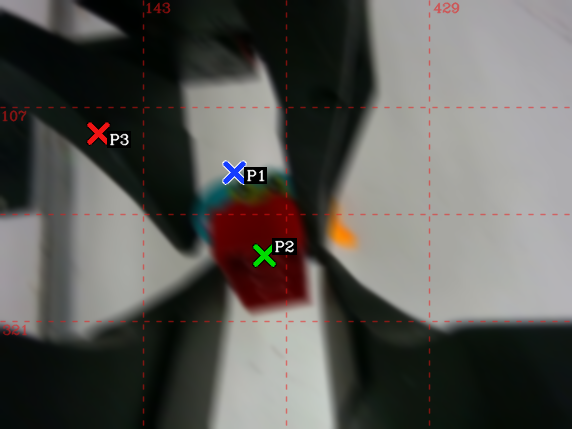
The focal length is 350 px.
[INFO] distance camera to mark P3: 115 mm
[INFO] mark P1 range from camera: 415 mm
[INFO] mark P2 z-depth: 126 mm
